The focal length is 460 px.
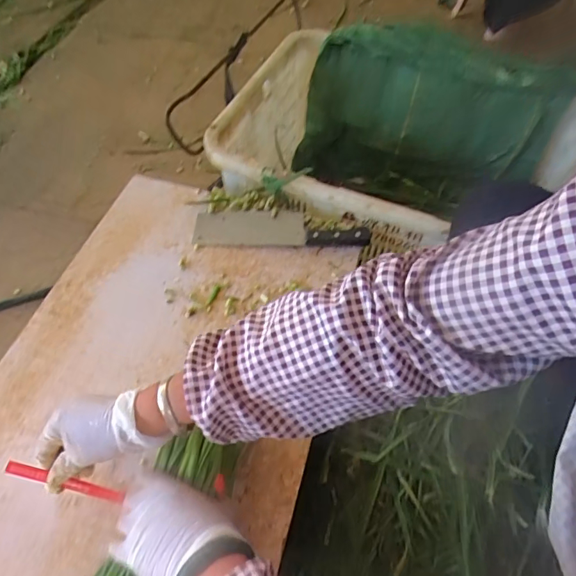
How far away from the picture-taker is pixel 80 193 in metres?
1.130

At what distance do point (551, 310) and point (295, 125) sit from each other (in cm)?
93.7

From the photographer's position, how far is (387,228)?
0.754 meters

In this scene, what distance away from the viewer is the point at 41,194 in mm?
1075

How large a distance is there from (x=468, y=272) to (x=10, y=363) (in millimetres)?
560

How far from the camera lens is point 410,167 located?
1.062 metres

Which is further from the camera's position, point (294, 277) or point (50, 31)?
point (50, 31)

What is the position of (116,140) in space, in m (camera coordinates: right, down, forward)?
(-0.444, -0.382, 1.187)

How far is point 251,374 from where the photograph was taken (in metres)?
0.391

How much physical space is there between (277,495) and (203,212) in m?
0.424

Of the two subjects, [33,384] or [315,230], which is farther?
[315,230]

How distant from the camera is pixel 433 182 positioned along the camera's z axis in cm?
111.1

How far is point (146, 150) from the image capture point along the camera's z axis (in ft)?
3.971

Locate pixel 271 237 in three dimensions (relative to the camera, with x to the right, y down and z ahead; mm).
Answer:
(-26, -78, 704)

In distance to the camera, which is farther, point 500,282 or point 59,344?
point 59,344

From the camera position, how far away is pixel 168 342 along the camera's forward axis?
607 mm

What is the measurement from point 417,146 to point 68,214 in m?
0.825

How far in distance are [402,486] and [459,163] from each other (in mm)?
774

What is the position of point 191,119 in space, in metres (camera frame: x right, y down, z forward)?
(-0.245, -0.426, 1.160)

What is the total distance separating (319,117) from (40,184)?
68.2cm

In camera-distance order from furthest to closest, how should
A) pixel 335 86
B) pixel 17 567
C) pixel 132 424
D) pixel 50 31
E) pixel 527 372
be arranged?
pixel 50 31 > pixel 335 86 > pixel 17 567 > pixel 132 424 > pixel 527 372

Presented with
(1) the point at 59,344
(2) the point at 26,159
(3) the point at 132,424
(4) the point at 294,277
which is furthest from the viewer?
(2) the point at 26,159

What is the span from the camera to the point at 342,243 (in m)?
0.702
